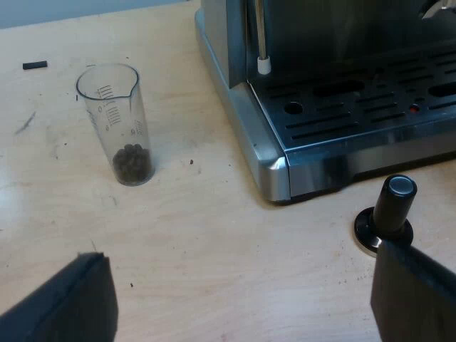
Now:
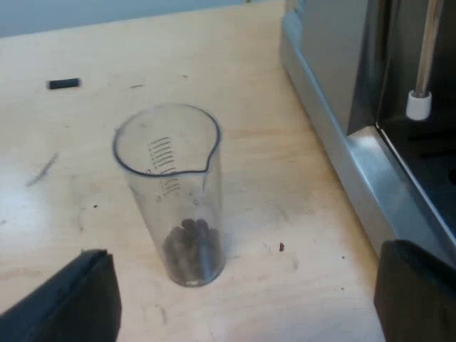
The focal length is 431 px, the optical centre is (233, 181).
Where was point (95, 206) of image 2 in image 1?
[65, 144]
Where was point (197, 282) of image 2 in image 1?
[135, 182]
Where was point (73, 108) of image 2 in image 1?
[43, 82]
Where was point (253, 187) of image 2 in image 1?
[175, 128]
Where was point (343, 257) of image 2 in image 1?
[229, 165]
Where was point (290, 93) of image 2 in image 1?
[204, 68]
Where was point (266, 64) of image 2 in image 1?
[188, 48]
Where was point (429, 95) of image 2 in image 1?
[268, 57]
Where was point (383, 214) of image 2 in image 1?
[244, 130]
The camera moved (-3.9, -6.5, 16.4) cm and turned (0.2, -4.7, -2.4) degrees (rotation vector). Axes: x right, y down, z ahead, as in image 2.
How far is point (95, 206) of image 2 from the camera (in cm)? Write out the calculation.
Match in image 1: (65, 144)
Lens distortion: small
Corrected for the turn = (65, 144) rotated by (-0.2, 4.7, 2.4) degrees = (106, 140)
Shift in y = 140 - 206 = -66 px
Pixels from centre = 140 - 181 = -41 px
Depth = (focal length * move down - pixels from centre * move ahead) / shift = (431 * (-6.5) - (-41) * 16.4) / (-66) = (-2801.5 - (-672.4)) / (-66) = -2129.1 / (-66) = 32.3 cm
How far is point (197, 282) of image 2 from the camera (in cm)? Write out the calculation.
Match in image 1: (135, 182)
Lens distortion: small
Corrected for the turn = (135, 182) rotated by (-0.2, 4.7, 2.4) degrees = (172, 180)
Shift in y = 180 - 282 = -102 px
Pixels from centre = 180 - 181 = -1 px
Depth = (focal length * move down - pixels from centre * move ahead) / shift = (431 * (-6.5) - (-1) * 16.4) / (-102) = (-2801.5 - (-16.4)) / (-102) = -2785.1 / (-102) = 27.3 cm
